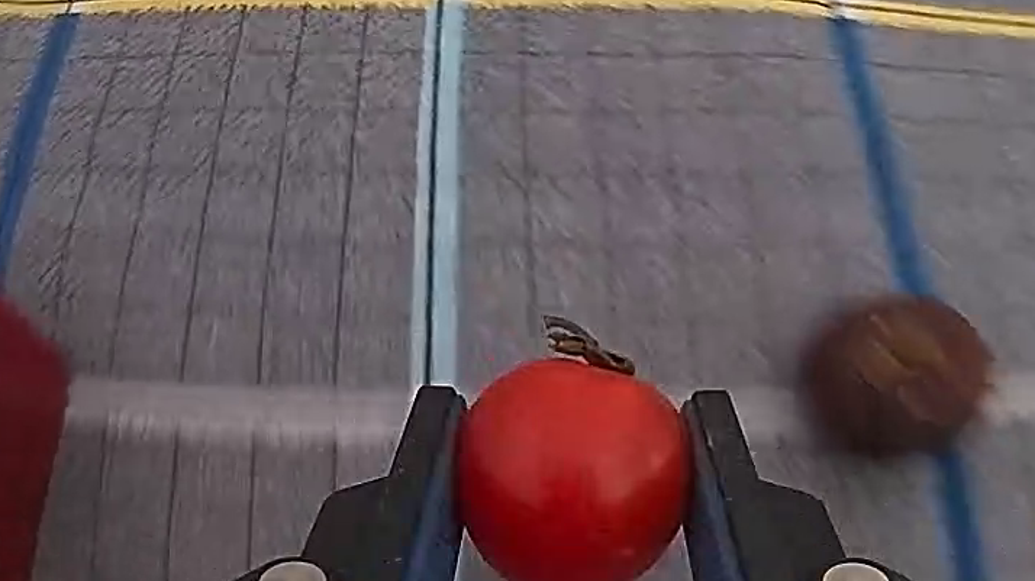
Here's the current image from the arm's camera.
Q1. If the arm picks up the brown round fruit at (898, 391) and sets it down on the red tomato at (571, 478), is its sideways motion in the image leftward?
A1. yes

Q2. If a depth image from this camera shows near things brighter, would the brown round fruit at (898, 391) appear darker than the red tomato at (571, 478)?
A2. yes

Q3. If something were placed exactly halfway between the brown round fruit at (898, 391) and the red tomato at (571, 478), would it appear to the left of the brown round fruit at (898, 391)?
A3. yes

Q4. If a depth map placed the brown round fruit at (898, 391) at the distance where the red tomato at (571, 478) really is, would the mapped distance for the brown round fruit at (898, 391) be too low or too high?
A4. too low

